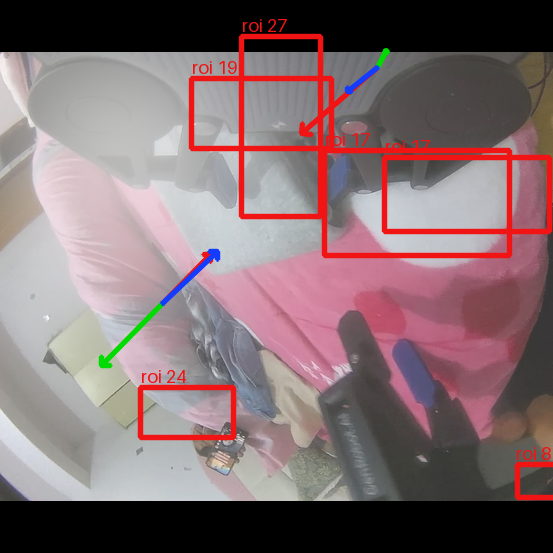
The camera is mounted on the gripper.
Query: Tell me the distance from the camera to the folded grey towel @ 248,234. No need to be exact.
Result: The depth is 20 centimeters.
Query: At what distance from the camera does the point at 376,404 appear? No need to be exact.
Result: Looks like 9 centimeters.
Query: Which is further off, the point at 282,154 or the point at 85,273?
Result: The more distant is the point at 85,273.
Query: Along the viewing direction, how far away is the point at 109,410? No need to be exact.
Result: Depth: 169 centimeters.
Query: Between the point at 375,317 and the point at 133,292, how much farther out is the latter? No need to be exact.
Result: It's 44 centimeters deeper.
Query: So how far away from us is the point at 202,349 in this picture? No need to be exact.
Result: About 69 centimeters from the camera.
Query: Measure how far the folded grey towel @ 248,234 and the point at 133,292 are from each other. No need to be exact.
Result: roughly 57 centimeters
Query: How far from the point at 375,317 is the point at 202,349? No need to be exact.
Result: Best guess: 61 centimeters.
